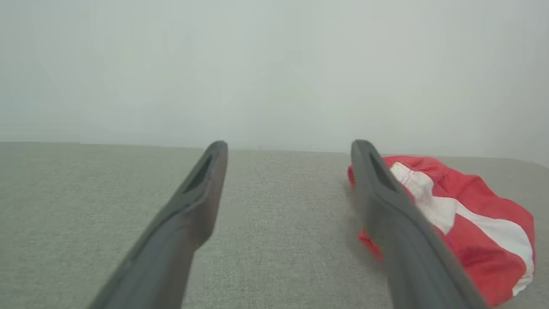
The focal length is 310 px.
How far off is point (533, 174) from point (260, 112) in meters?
0.51

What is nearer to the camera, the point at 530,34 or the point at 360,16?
the point at 360,16

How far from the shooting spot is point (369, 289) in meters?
0.26

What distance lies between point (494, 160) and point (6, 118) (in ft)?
2.93

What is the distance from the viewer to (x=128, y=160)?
0.40 metres

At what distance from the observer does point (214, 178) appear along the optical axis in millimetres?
92

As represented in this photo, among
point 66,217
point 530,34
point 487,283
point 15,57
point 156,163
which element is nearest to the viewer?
point 487,283

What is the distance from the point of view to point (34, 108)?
0.54 m

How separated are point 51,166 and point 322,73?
45.9cm

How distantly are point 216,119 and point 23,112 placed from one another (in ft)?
1.08

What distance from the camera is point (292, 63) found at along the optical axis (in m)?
0.58

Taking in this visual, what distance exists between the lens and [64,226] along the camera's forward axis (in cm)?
27.9

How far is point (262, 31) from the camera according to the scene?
54.8 cm

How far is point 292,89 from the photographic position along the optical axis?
1.980 feet

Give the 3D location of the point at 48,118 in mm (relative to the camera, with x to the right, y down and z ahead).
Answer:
(-399, -65, 550)

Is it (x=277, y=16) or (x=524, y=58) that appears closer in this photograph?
(x=277, y=16)

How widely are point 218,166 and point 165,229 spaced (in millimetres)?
28

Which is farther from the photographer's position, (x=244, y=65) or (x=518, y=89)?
(x=518, y=89)

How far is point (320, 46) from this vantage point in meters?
0.58

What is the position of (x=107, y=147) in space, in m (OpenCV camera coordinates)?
(-0.228, -0.010, 0.430)

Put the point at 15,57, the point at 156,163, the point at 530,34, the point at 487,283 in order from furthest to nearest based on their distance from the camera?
the point at 530,34
the point at 15,57
the point at 156,163
the point at 487,283

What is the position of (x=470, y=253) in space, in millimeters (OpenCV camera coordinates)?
(161, 82, 249)

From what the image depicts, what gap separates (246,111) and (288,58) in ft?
0.43
